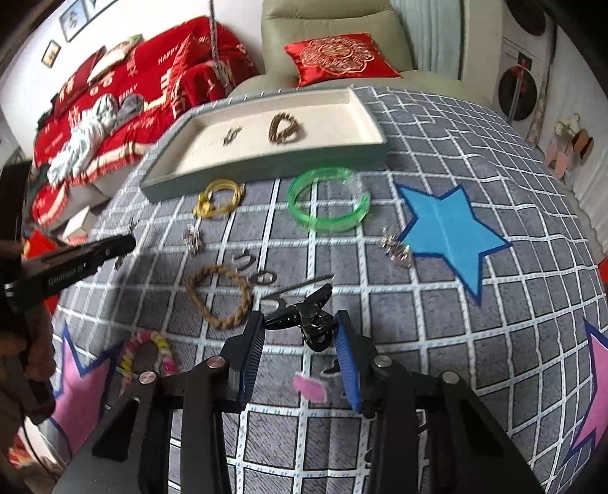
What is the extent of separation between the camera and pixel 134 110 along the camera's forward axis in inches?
38.63

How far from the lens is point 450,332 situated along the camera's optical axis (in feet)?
0.433

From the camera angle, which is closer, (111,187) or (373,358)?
(373,358)

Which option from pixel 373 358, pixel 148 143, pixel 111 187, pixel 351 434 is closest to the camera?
pixel 373 358

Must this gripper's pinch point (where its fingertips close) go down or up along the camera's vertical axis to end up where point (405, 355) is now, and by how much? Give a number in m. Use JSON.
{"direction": "down", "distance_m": 0.025}

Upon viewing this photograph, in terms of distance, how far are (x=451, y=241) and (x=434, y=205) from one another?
4.3 cm

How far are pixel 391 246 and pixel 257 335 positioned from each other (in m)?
0.127

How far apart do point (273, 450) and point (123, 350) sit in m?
0.155

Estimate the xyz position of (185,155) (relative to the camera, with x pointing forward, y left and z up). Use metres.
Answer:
(0.306, 0.173, 0.160)

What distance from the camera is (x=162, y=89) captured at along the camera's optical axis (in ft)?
3.359

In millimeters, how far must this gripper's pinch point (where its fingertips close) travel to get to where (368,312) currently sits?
52

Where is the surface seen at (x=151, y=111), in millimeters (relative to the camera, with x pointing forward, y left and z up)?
(869, 770, 780)

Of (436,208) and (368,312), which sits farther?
(436,208)

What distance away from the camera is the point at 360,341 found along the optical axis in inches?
3.40

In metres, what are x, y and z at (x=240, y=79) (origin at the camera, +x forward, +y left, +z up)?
(1.004, 0.322, 1.018)

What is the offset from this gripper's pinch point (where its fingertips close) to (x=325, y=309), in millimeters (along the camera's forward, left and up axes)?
(29, -18, 2)

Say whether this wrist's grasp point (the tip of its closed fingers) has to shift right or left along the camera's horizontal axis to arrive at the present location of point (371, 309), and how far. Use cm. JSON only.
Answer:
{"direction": "right", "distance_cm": 5.0}

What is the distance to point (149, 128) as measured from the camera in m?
0.809

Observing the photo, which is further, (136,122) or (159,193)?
(136,122)

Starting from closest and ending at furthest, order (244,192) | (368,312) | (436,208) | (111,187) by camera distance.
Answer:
(368,312)
(436,208)
(244,192)
(111,187)

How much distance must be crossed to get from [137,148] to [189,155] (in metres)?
0.905

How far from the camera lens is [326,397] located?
0.412 feet

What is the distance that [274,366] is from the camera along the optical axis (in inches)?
5.55

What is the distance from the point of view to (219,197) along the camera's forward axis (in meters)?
0.237

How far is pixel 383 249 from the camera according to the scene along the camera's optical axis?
0.576 feet

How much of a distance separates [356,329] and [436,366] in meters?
0.062

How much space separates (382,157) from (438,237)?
0.098m
